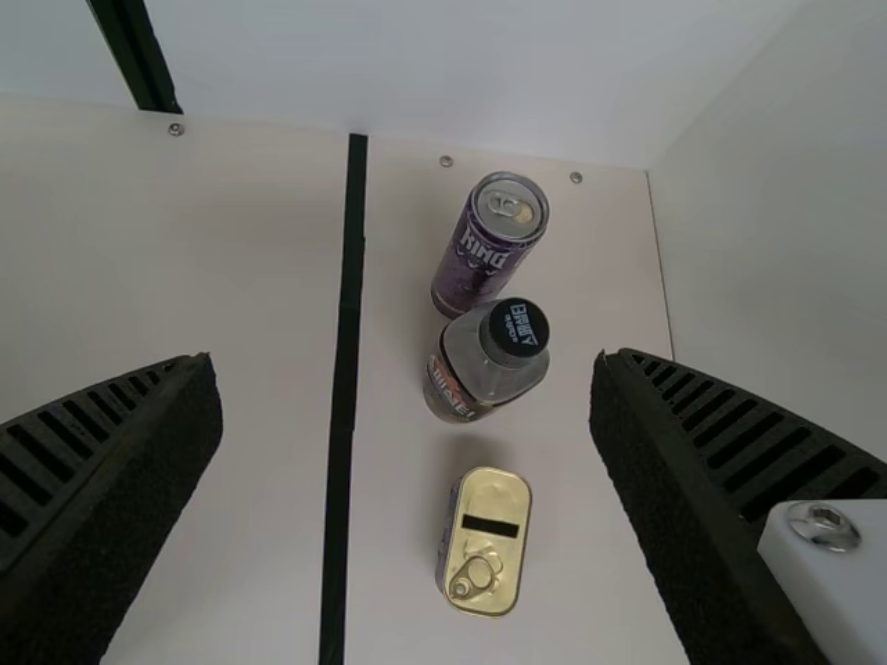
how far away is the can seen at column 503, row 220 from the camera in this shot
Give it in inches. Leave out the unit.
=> 14
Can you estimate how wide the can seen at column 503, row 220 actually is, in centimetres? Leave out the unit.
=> 5
